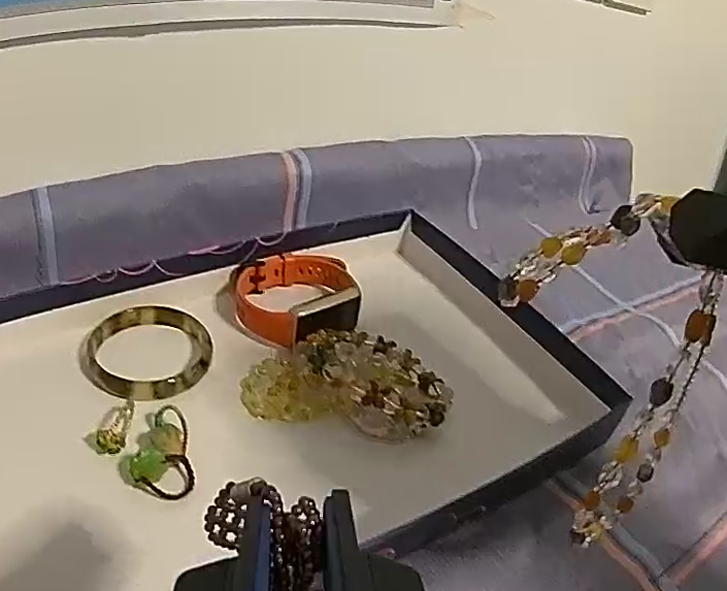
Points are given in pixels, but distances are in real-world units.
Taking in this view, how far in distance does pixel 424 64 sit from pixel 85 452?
370mm

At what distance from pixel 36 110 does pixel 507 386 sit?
1.006 feet

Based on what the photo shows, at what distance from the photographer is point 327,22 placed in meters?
0.402

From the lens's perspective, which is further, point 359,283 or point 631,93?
point 631,93

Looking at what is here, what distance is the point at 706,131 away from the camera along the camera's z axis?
78.2 cm

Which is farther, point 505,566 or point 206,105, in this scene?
point 206,105

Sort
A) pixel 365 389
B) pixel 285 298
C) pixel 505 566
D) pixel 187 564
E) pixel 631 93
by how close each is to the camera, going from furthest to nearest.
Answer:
pixel 631 93 > pixel 285 298 > pixel 365 389 > pixel 505 566 > pixel 187 564

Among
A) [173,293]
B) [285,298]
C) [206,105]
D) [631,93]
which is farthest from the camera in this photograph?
[631,93]

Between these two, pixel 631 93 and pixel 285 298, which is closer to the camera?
pixel 285 298

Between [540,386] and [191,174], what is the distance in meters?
0.247

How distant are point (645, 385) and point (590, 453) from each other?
80 millimetres

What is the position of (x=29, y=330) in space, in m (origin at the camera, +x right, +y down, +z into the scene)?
(-0.165, 0.015, 0.282)

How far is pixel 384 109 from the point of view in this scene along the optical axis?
0.465 metres

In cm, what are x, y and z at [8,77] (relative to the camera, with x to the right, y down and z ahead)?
(-19.4, -12.8, 29.9)

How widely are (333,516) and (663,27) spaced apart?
69.7 centimetres

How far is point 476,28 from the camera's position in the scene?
47.5 centimetres

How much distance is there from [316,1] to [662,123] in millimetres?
509

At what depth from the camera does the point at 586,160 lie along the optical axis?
23.91 inches

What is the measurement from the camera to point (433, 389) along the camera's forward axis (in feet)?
0.982

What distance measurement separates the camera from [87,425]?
25.4 centimetres

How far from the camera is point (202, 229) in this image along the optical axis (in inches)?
15.70

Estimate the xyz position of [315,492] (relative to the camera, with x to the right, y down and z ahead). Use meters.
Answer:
(-0.019, 0.081, 0.251)

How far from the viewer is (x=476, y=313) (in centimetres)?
36.9
